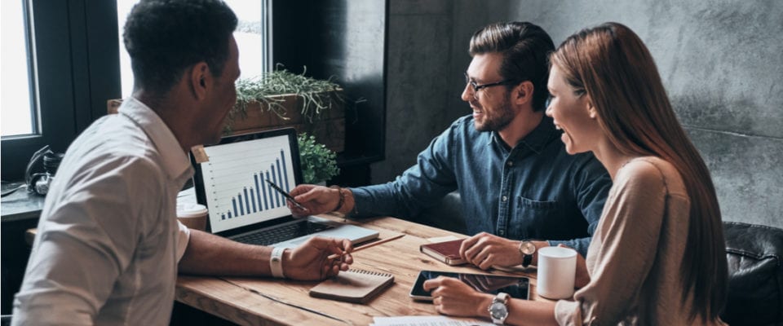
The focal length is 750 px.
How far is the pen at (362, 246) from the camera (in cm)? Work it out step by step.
Opposite edges: (328, 258), (403, 234)
Real span parallel to the image plane: about 22.2 cm
Span in the image = sqrt((403 - 328)^2 + (258 - 234)^2) = 79 px
Distance = focal length * real span / span in the image = 750 * 22.2 / 79 = 210.8 cm
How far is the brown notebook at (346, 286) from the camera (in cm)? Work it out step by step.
Opposite edges: (309, 293), (394, 278)
Real span parallel to the image plane: about 20.2 cm
Span in the image = sqrt((394 - 309)^2 + (293 - 278)^2) = 86 px
Distance = focal length * real span / span in the image = 750 * 20.2 / 86 = 176.2 cm
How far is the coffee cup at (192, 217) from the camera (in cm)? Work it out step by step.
Opposite edges: (176, 213), (208, 213)
Real span parallel to the image plane: about 8.4 cm
Span in the image = 208 - 176 = 32 px
Distance = focal length * real span / span in the image = 750 * 8.4 / 32 = 196.9 cm
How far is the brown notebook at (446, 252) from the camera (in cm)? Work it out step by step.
Opposite edges: (420, 245), (464, 240)
Real span parallel to the image plane: about 11.9 cm
Span in the image = sqrt((464 - 420)^2 + (245 - 240)^2) = 44 px
Distance = focal length * real span / span in the image = 750 * 11.9 / 44 = 202.8 cm
